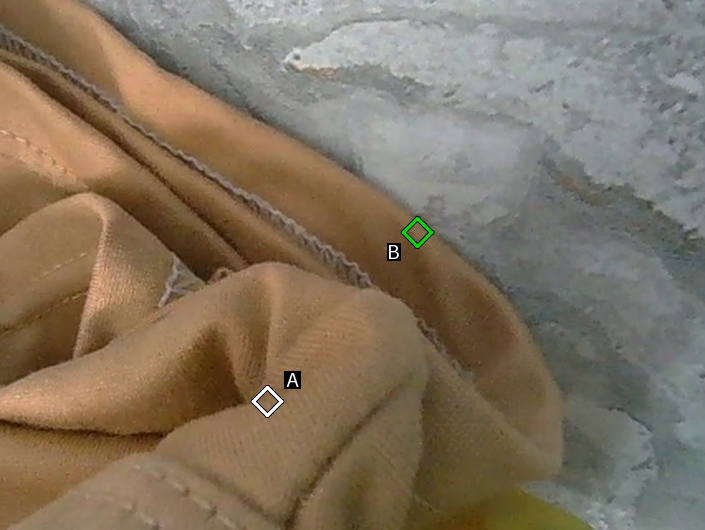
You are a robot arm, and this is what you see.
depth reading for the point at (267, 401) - 2.6 inches
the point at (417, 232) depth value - 3.6 inches
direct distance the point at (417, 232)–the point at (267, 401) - 1.4 inches
